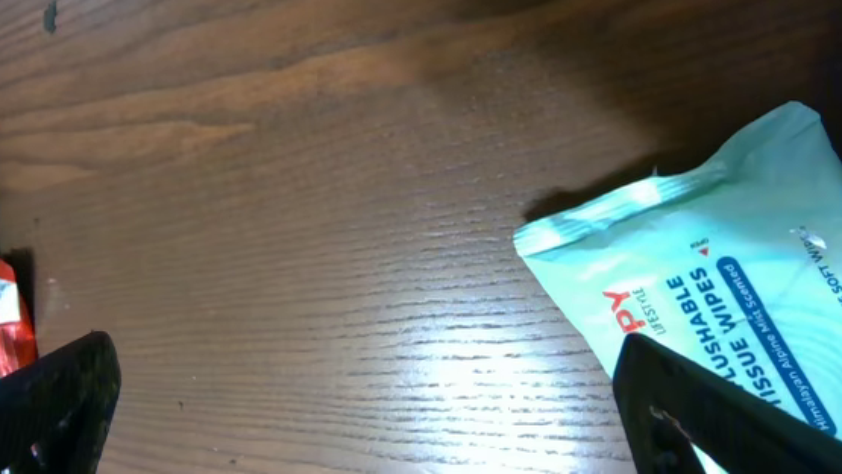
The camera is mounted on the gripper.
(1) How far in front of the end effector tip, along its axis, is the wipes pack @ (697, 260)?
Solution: 4.3 cm
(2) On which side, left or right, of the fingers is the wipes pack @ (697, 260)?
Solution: right
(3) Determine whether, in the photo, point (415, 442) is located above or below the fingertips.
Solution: below
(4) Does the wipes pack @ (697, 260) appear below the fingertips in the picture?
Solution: no
